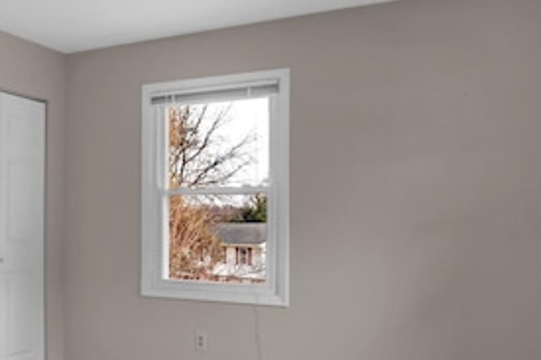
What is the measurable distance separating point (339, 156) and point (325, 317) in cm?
99

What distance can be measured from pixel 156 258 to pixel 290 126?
1.31 m

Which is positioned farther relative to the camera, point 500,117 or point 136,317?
point 136,317

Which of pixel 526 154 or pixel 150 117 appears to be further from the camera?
pixel 150 117

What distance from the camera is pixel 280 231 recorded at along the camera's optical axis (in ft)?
14.4

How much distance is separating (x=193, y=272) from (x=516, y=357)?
2031 millimetres

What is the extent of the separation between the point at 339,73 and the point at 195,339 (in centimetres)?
196

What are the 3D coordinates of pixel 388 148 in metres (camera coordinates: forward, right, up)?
(4.18, 0.67, 0.17)

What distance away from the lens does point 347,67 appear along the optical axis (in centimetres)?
430

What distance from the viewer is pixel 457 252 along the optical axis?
4000mm

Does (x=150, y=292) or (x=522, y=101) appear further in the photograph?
(x=150, y=292)

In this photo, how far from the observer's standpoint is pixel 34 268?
15.3 ft

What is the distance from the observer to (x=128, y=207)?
479 centimetres

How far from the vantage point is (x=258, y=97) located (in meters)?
4.52

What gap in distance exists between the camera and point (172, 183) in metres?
4.79

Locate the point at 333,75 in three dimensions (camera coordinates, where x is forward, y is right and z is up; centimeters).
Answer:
(433, 36, 62)

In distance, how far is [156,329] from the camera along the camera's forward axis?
4664 mm

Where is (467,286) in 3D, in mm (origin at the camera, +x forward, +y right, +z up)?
(3968, 1066, -599)

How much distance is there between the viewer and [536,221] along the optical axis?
3882 mm

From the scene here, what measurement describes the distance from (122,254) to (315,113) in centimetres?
168

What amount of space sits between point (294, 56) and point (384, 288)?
1536 millimetres
